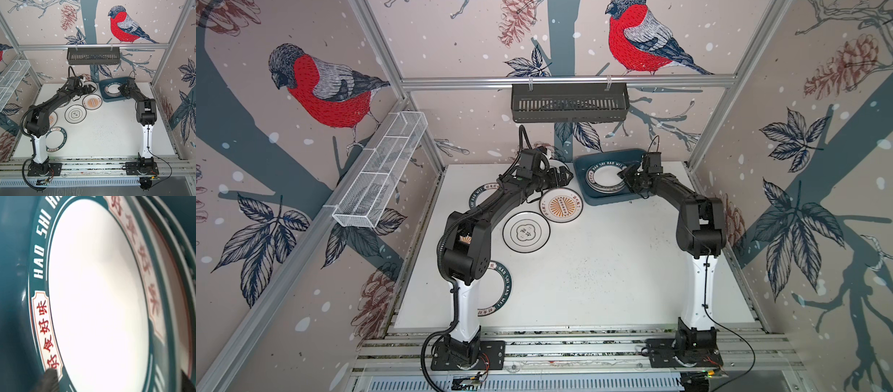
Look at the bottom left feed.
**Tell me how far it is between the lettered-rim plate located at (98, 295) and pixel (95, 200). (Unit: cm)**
5.9

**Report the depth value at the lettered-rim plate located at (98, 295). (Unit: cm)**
15.6

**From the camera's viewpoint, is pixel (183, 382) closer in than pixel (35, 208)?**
yes

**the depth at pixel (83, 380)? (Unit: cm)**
17.3

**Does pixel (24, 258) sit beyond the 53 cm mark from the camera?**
no

